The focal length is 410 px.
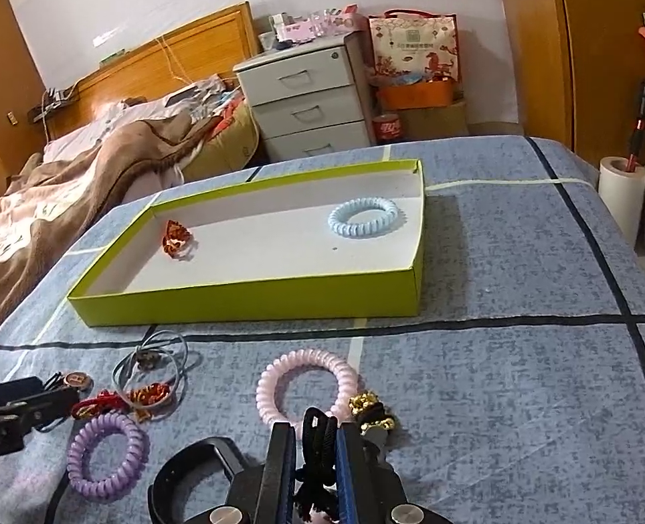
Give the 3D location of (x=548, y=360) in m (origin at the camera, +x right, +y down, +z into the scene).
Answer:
(0.110, 0.043, 0.173)

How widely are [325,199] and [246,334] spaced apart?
0.16 metres

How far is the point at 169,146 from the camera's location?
1.24 m

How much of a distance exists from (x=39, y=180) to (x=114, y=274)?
1709 mm

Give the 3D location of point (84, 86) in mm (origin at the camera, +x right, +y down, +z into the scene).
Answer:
(-1277, -1031, 1863)

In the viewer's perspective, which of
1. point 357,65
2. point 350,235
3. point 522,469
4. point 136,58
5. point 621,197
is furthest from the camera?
point 136,58

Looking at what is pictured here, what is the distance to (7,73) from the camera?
5.596 ft

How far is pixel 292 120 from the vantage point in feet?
4.60

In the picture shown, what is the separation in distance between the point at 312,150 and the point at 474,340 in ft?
4.41

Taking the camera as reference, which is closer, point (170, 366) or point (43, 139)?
point (170, 366)

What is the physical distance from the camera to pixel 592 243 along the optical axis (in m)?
0.23

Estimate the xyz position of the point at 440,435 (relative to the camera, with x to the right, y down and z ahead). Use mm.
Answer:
(51, 72, 159)

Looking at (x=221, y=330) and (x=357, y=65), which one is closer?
(x=221, y=330)

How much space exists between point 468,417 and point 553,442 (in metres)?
0.04

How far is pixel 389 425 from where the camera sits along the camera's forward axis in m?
0.16

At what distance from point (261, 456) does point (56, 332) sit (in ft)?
0.85

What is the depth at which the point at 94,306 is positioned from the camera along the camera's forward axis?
286mm

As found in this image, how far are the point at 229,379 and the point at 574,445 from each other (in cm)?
17.8

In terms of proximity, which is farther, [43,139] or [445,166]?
[43,139]

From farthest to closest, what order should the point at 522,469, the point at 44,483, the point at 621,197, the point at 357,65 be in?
1. the point at 357,65
2. the point at 621,197
3. the point at 44,483
4. the point at 522,469

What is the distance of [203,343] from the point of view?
24.8 centimetres

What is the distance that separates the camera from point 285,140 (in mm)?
1455

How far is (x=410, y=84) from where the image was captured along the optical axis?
57.62 inches
